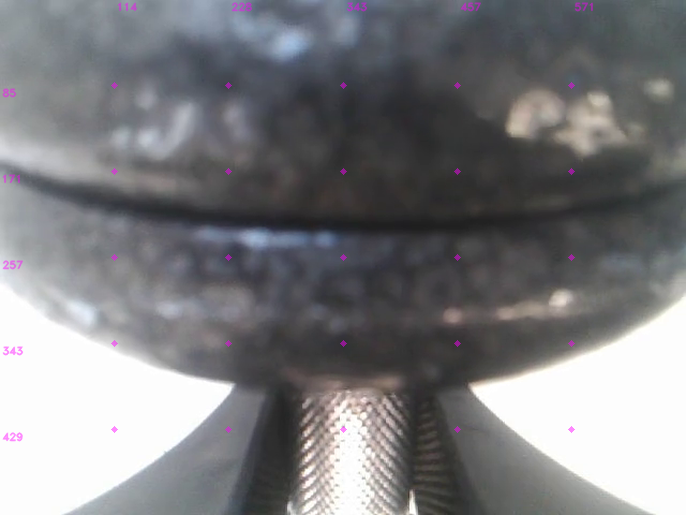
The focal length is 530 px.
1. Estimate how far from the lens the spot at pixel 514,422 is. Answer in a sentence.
I'd estimate 191 mm.
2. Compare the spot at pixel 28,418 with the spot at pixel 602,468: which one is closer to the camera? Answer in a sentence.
That would be the spot at pixel 28,418.
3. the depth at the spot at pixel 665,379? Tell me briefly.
195 mm.
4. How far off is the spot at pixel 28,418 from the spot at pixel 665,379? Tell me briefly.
Roughly 219 mm in a straight line.
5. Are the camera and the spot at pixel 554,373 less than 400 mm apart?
Yes.
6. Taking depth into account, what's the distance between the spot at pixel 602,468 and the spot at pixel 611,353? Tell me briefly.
Roughly 44 mm.
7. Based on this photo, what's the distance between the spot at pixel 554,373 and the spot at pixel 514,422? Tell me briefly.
Just about 22 mm.
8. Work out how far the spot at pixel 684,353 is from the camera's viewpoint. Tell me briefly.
Around 194 mm.
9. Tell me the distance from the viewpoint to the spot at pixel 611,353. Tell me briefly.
About 192 mm.
